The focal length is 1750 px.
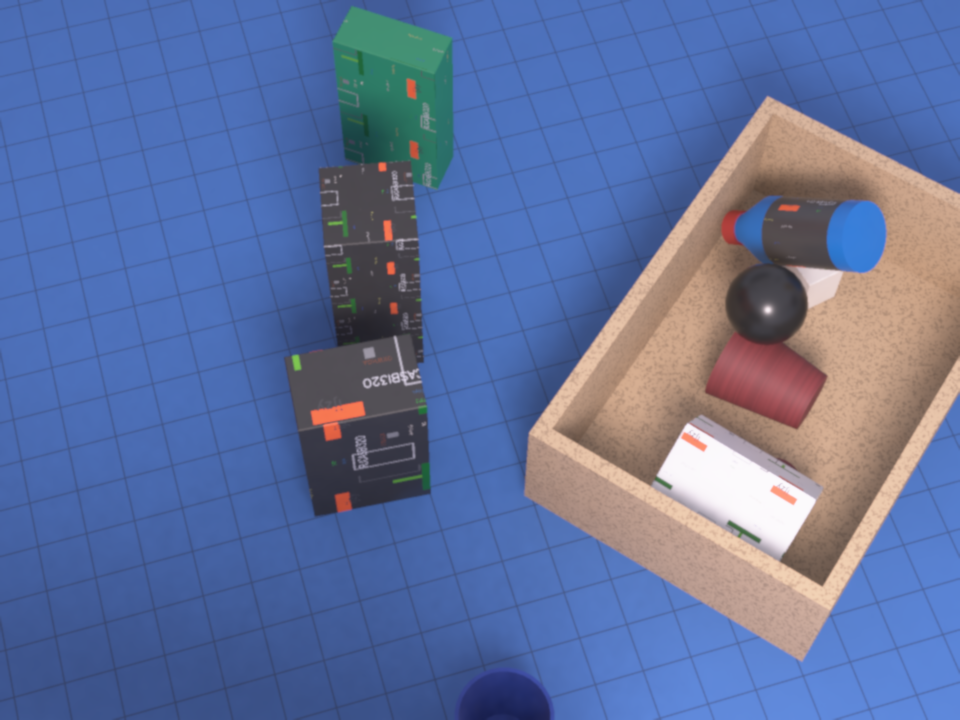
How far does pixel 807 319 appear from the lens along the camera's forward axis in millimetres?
1523

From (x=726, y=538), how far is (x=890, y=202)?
363 mm

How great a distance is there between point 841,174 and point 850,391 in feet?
0.608

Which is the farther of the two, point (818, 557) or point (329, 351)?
point (818, 557)

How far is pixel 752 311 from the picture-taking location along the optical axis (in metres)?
1.385

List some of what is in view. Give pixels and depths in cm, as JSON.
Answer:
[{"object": "cup", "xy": [766, 380], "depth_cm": 142.4}, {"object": "bottle", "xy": [810, 232], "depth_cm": 141.5}]

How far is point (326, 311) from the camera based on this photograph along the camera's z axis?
1.527 meters

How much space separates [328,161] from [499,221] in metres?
0.169

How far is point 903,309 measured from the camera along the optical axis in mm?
1529

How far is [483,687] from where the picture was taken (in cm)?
130.9

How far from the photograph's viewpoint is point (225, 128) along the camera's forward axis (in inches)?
63.63

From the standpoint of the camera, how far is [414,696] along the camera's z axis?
53.80 inches

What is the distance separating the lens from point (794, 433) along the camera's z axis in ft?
4.829

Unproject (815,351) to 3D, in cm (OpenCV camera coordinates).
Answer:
(28.9, -0.7, 150.8)

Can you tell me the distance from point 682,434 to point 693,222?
0.187m

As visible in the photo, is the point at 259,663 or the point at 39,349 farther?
the point at 39,349

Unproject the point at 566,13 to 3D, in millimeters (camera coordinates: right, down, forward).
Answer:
(83, -333, 1682)

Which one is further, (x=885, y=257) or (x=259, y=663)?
(x=885, y=257)
